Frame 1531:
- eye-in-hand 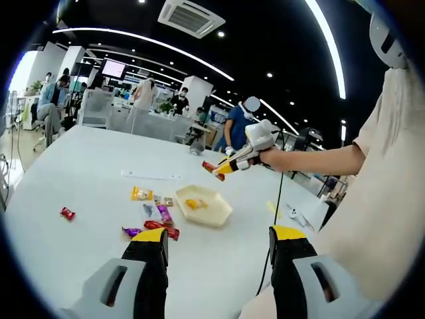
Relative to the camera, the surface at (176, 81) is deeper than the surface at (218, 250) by 5.0 metres.
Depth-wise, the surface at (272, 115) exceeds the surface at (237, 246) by 4.9 metres.
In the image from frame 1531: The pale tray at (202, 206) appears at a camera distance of 0.5 metres.
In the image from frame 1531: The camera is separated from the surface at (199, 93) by 4.9 metres.
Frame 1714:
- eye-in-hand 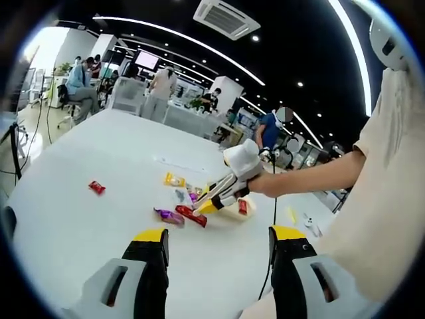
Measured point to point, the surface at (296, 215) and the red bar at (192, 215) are 0.6 metres apart.
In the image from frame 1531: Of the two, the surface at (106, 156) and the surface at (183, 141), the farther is the surface at (183, 141).
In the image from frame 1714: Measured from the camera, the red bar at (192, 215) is 0.4 metres away.
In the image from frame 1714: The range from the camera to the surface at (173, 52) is 4.0 metres.
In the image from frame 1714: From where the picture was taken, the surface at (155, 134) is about 0.8 metres away.
